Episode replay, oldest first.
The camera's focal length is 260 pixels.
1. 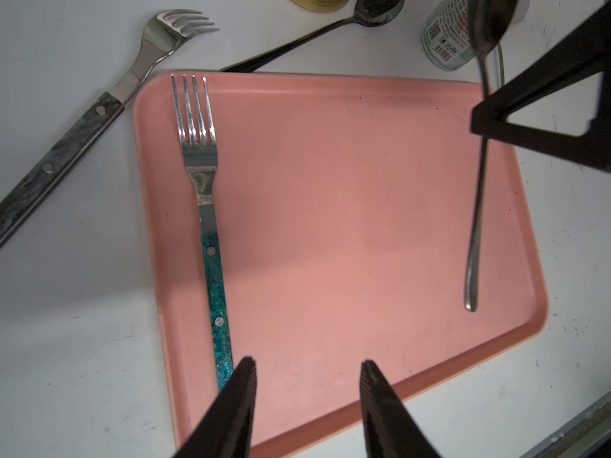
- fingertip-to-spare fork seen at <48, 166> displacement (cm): 16.1 to the left, 4.6 up and 9.3 forward
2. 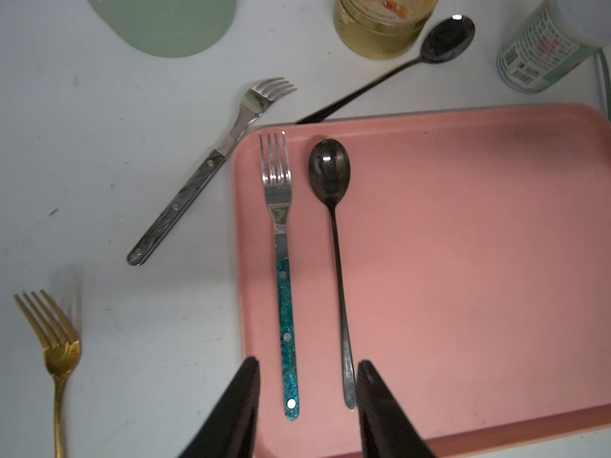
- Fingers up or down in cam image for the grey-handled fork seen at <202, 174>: up
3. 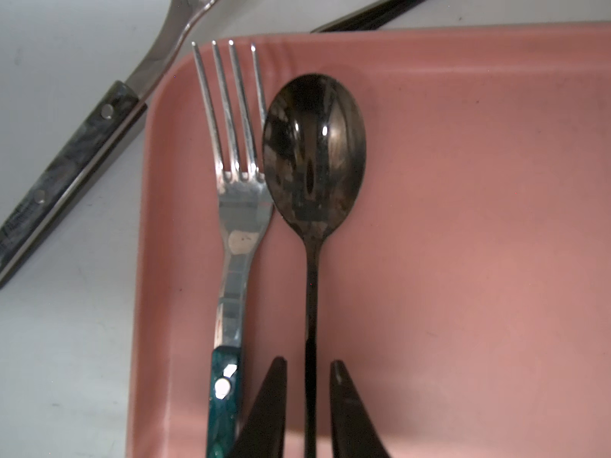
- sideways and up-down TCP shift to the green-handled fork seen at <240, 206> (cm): 2.8 to the left and 4.7 up
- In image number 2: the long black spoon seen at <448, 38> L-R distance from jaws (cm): 14.0 to the right
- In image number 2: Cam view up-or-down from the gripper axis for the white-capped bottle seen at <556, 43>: up
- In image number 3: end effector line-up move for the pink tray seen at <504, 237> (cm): 7.4 to the right and 3.9 up
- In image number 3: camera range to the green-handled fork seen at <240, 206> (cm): 10.4
